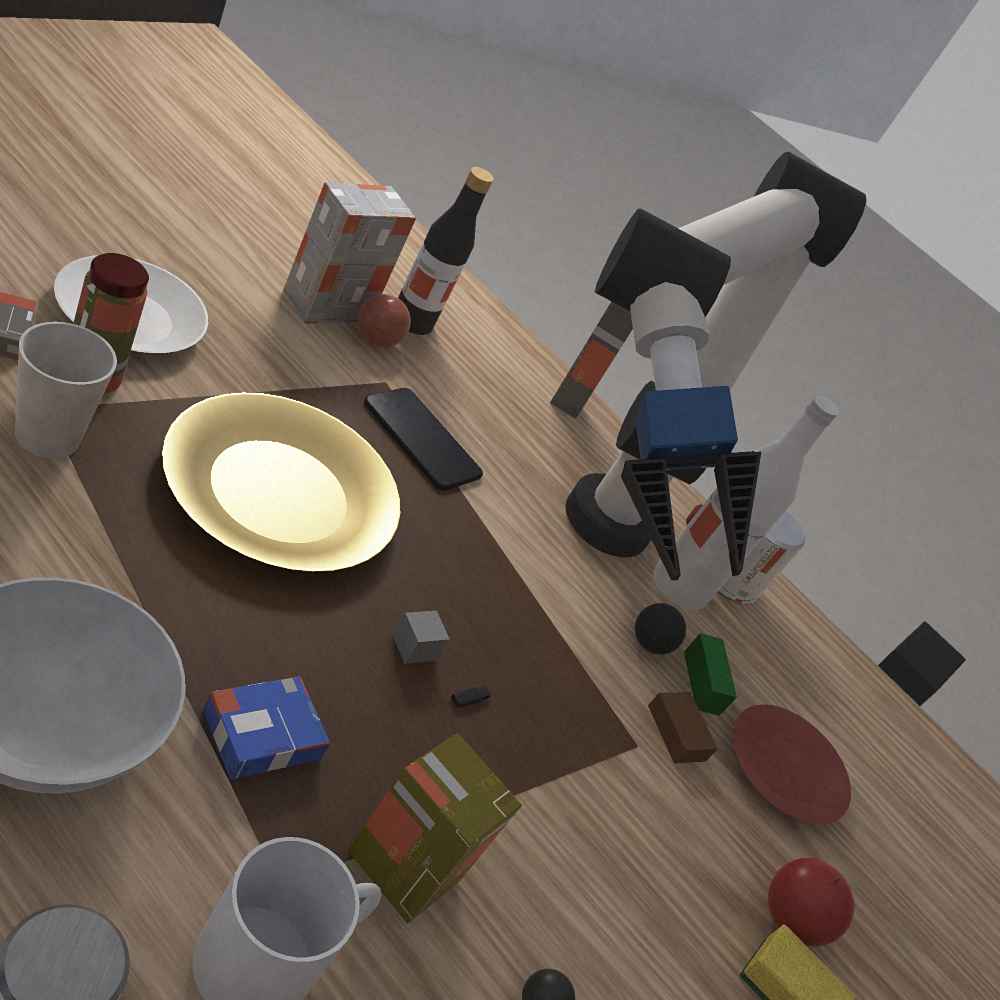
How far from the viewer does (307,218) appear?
1633mm

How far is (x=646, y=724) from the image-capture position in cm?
122.7

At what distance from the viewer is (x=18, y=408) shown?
110.0 cm

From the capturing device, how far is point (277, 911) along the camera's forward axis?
906 millimetres

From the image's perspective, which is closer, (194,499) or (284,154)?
(194,499)

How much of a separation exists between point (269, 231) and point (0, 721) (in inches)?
33.29

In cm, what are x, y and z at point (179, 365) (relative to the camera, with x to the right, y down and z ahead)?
(-35.7, -15.0, 130.6)

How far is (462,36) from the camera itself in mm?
4612

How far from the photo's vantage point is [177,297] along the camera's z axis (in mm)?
1365

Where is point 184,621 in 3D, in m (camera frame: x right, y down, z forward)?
(-0.287, 0.110, 1.065)

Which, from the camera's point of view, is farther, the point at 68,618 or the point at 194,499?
the point at 194,499

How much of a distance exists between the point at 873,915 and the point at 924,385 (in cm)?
331.4

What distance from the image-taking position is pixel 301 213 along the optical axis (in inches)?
64.40

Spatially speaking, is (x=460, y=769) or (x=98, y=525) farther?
(x=98, y=525)

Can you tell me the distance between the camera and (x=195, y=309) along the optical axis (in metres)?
1.356

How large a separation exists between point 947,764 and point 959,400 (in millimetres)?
3109

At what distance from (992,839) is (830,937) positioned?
1.212 ft
